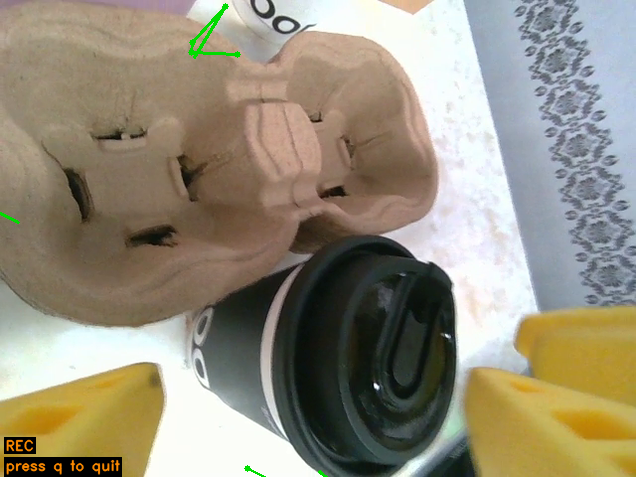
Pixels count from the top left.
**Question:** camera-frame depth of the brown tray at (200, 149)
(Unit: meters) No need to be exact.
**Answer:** About 0.17 m

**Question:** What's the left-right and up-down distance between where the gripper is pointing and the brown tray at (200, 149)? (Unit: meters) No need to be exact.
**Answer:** Left by 0.05 m; up by 0.03 m

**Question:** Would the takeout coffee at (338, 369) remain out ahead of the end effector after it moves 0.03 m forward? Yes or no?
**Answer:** No

